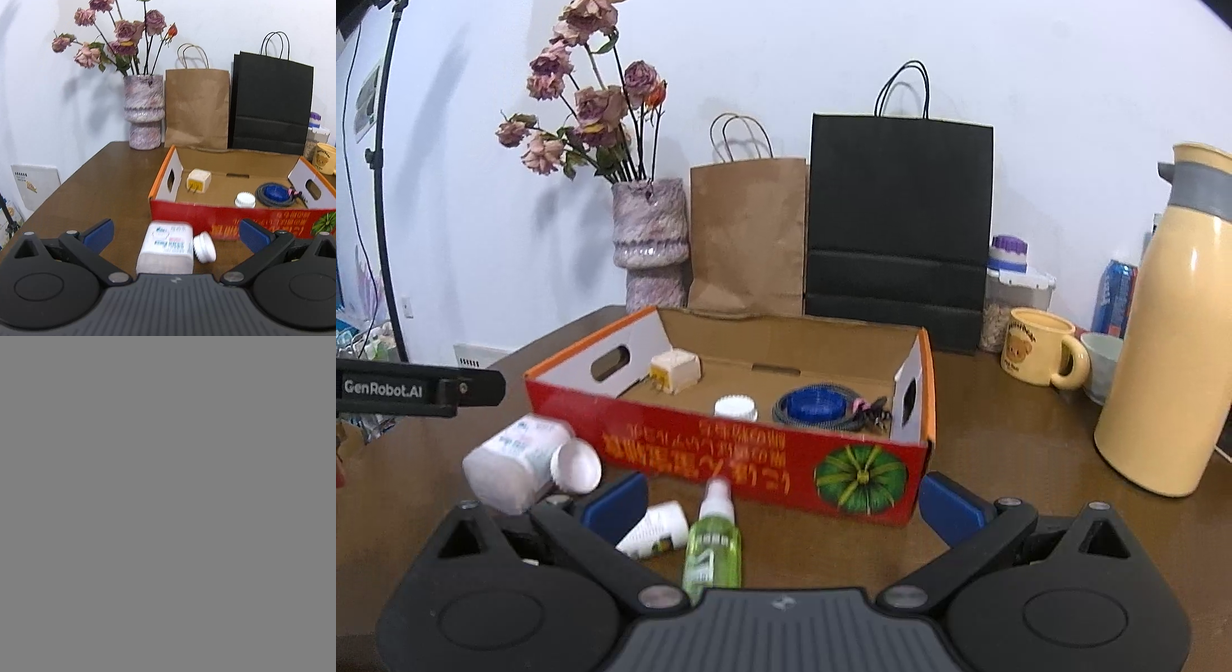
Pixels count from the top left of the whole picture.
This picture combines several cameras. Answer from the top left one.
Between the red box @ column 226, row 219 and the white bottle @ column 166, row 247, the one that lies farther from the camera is the red box.
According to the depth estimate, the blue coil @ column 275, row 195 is 35.7 centimeters from the camera.
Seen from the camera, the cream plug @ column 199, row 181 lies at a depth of 39.1 centimeters.
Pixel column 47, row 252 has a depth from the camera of 6.7 centimeters.
